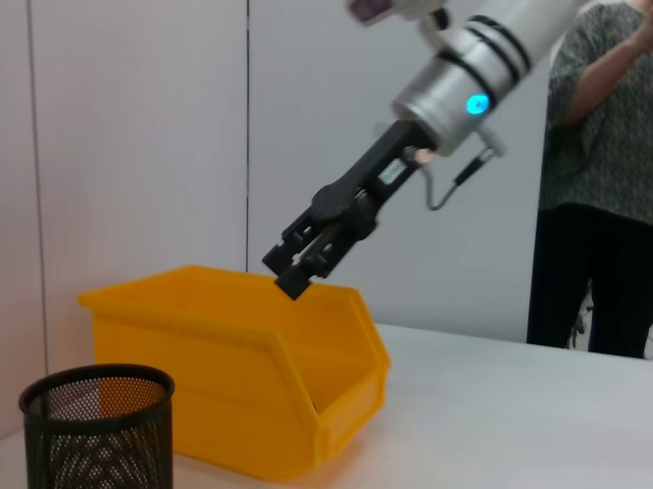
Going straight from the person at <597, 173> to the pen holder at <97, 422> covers 41.5 in.
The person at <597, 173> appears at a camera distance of 45.1 in.
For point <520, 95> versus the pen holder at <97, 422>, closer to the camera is the pen holder at <97, 422>.
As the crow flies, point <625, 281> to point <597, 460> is 31.0 in.
